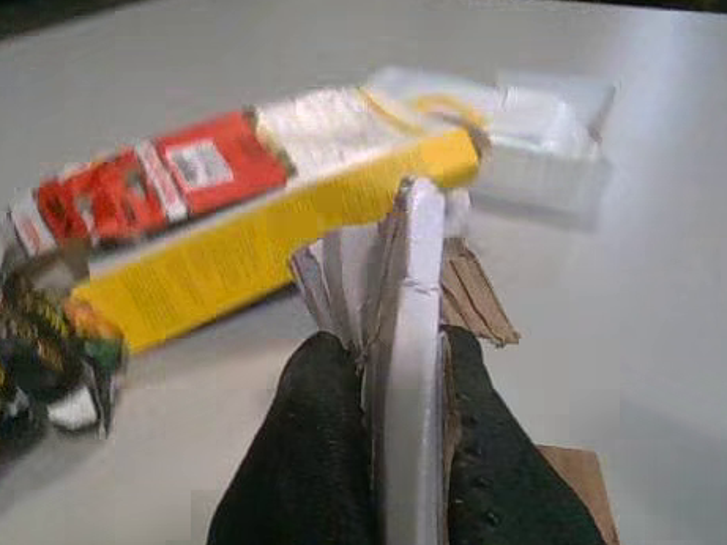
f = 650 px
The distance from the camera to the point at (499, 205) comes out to 332 millimetres.
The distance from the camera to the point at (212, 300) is 232 millimetres.
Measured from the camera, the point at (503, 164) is 323 millimetres away.
